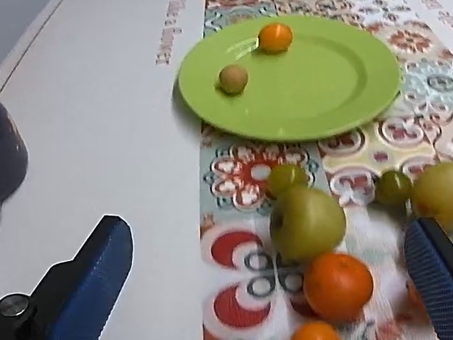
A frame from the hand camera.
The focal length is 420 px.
Could the gripper sweep through the whole right half of the photo and hit the green apple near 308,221?
=> Yes.
If a grasp were aimed at the exact centre of this view, on which side of the gripper would the green apple be, right or left?
=> Right.
To centre the green plate near 334,77 in the next shot, should the wrist yaw left or right?
=> Right.
